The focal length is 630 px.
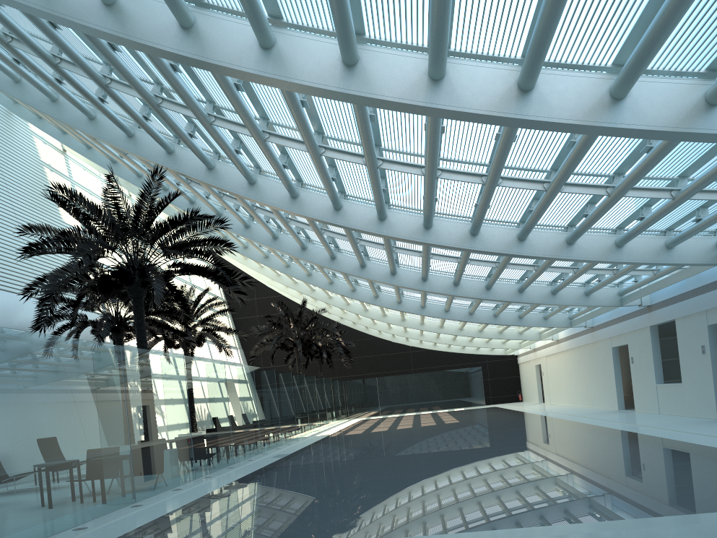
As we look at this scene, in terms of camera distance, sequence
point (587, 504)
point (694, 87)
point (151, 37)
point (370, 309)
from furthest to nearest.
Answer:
point (370, 309)
point (151, 37)
point (694, 87)
point (587, 504)

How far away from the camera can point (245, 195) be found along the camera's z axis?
13.8 m

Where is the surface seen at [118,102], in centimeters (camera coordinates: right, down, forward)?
(-422, -286, 1180)

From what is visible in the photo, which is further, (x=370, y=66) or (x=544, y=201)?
(x=544, y=201)

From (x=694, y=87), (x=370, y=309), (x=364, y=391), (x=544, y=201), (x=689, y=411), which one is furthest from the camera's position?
(x=364, y=391)

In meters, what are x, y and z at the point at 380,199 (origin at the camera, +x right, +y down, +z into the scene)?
(0.41, -1.25, 12.10)

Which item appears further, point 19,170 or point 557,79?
point 19,170

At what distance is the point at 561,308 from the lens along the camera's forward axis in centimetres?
2176

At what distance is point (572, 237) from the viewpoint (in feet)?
41.2

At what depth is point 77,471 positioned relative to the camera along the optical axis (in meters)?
8.48

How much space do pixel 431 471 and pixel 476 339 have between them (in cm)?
2666

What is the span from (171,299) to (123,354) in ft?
30.6

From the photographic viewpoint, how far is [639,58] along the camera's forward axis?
6.30 metres

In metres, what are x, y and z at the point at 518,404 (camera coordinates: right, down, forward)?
(9.71, 8.16, 37.44)

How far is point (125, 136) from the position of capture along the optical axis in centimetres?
1430

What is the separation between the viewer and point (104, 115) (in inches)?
568

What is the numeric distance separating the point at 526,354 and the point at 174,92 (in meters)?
32.0

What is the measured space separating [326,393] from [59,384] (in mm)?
24937

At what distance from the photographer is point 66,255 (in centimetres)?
2421

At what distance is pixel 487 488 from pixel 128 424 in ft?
19.6

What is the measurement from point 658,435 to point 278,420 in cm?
1241

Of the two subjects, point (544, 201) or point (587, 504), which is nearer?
point (587, 504)

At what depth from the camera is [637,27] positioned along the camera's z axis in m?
6.51
